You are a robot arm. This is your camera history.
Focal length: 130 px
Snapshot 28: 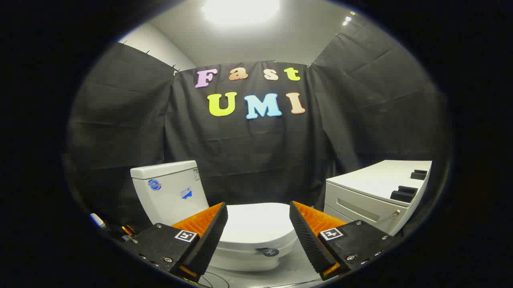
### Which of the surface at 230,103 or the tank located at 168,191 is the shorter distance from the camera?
the tank located at 168,191

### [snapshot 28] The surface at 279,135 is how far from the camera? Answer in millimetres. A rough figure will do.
roughly 1238 mm

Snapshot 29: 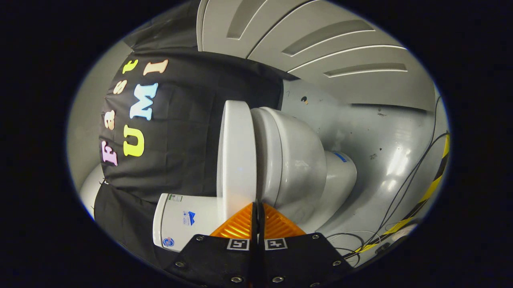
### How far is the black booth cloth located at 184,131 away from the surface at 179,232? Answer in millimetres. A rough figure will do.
roughly 850 mm

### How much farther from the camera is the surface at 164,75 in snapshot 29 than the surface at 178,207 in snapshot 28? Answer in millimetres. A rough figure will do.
335 mm

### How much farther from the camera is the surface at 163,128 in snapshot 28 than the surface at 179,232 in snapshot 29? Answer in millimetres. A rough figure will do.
702 mm

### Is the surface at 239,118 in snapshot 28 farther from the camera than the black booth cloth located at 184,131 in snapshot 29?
yes

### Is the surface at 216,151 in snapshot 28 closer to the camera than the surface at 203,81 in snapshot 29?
no

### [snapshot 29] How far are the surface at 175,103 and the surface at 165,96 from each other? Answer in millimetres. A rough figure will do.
roughly 144 mm

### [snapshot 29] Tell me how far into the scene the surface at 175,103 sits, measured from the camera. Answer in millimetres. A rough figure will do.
roughly 838 mm

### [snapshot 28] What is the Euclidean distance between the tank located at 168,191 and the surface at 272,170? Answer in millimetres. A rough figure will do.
roughly 944 mm

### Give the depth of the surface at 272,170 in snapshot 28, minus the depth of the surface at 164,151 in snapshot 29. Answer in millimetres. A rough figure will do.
318 mm

